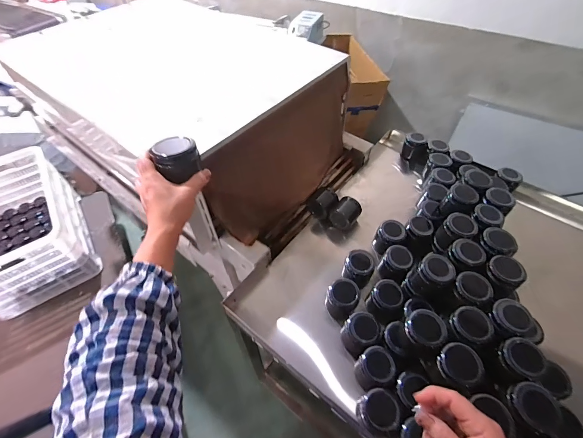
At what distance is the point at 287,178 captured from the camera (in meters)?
0.816

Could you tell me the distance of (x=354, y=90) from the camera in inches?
71.32

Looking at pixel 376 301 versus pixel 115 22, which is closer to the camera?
pixel 376 301

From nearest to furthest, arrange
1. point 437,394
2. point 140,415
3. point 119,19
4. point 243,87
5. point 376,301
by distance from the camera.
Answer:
point 140,415
point 437,394
point 376,301
point 243,87
point 119,19

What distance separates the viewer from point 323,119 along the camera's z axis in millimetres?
853

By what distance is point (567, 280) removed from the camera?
0.680 metres

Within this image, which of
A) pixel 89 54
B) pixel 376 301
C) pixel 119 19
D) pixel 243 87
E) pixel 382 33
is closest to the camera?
pixel 376 301

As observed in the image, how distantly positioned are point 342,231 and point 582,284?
0.540 meters

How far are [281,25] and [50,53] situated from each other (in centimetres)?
100.7

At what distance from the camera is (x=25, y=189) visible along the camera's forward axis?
5.584ft

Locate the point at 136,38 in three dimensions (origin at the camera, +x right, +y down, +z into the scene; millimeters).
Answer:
(-530, -615, 1007)

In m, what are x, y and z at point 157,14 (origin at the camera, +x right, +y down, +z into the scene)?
(-0.512, -0.782, 1.130)

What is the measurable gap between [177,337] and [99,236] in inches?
61.31

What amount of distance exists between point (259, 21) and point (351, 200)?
3.746 ft

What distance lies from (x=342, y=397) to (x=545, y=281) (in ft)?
3.155

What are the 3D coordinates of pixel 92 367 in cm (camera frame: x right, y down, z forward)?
(-17.9, 13.3, 26.5)

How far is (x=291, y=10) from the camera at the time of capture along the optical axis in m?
2.040

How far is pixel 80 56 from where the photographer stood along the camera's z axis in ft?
3.088

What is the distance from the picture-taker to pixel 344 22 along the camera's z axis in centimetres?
193.2

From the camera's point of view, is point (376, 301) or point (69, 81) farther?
point (69, 81)

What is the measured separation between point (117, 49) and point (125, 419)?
1.112 m

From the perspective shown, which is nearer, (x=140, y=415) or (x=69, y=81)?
(x=140, y=415)

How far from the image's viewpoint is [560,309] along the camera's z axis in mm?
699
